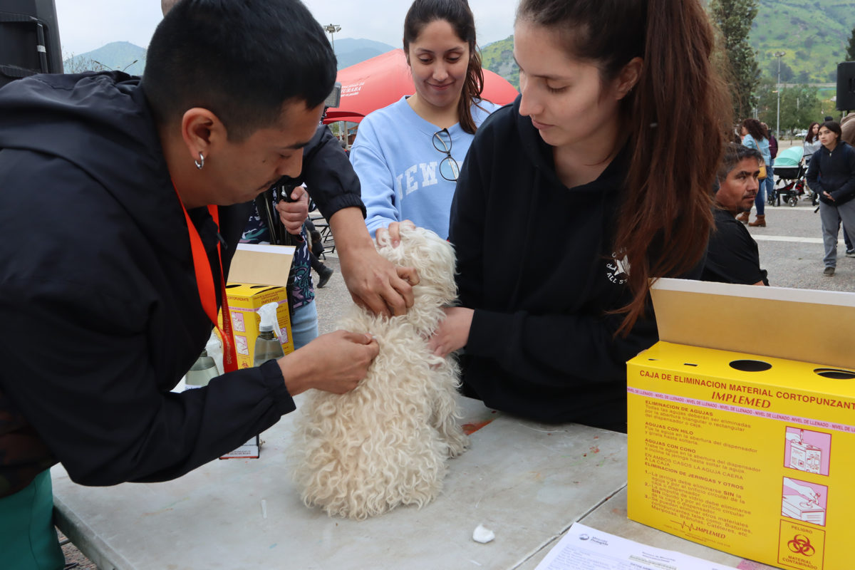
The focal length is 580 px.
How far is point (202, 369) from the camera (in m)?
1.748
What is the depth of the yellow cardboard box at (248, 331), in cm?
212.3
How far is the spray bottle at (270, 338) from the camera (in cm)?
189.2
